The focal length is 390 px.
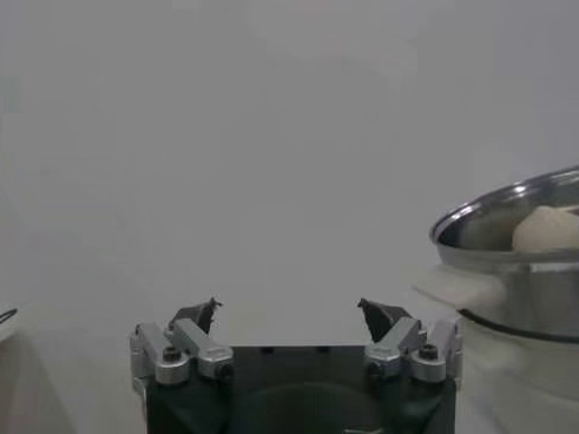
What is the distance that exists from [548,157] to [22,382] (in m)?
1.02

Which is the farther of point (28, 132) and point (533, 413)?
point (28, 132)

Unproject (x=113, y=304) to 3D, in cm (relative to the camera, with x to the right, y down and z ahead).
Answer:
(-30.9, 15.4, 66.1)

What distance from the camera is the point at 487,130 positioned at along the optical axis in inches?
27.14

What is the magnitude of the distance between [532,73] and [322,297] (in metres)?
0.52

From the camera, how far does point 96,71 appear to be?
618mm

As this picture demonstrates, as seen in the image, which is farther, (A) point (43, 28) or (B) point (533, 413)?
(A) point (43, 28)

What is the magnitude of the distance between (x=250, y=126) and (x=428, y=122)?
0.30m

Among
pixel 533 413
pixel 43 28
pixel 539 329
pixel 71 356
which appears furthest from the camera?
pixel 71 356

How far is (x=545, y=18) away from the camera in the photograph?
2.221ft

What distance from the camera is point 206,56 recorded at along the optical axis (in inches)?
24.89

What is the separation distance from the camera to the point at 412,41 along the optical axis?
66.2 cm

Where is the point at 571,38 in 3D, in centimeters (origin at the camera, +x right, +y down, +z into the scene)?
(47.3, -30.0, 68.4)

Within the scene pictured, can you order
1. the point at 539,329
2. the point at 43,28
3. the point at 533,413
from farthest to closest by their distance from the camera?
1. the point at 43,28
2. the point at 533,413
3. the point at 539,329

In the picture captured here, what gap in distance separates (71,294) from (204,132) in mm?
364

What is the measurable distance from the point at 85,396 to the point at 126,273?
247 millimetres

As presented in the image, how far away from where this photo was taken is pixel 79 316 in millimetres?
658

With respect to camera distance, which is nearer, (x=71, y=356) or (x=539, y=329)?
(x=539, y=329)

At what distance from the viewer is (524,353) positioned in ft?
1.09

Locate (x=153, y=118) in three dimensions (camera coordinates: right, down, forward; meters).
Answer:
(-0.225, -0.163, 0.633)

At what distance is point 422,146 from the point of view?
682 mm

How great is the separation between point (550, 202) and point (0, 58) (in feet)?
2.73

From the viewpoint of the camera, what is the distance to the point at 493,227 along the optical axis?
0.49 m
